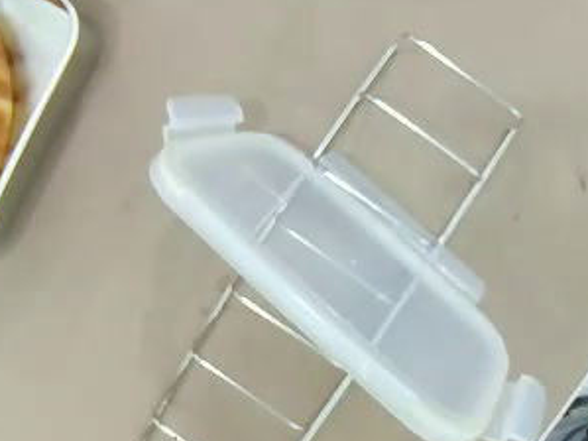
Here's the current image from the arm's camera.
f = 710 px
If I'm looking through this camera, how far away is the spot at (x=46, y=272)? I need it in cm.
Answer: 47.0 centimetres.
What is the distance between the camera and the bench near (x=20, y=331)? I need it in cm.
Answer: About 47.6 centimetres.
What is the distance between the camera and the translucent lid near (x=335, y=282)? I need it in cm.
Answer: 30.7 centimetres, roughly.
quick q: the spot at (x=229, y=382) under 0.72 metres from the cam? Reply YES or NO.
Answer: YES
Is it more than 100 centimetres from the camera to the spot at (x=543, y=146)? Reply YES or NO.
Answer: NO
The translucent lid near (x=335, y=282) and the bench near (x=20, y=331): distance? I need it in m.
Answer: roughly 0.275 metres
